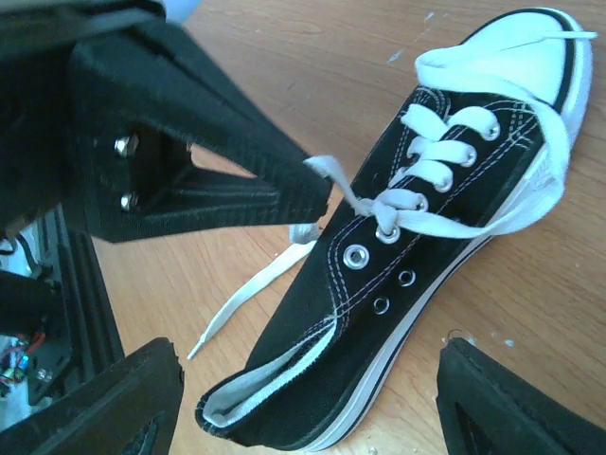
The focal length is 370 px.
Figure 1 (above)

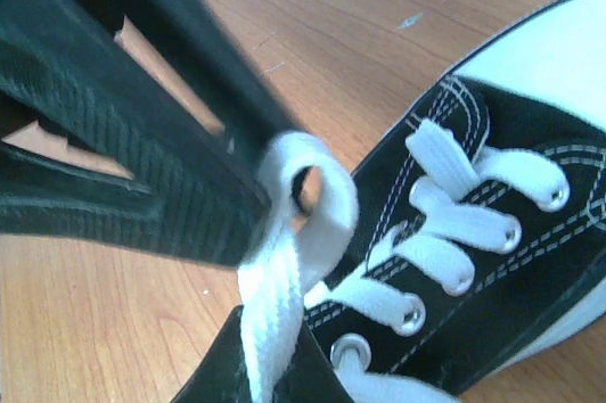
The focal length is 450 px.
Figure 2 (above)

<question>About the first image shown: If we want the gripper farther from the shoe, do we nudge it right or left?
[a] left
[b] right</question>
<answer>[a] left</answer>
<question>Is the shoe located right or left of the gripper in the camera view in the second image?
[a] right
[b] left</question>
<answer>[a] right</answer>
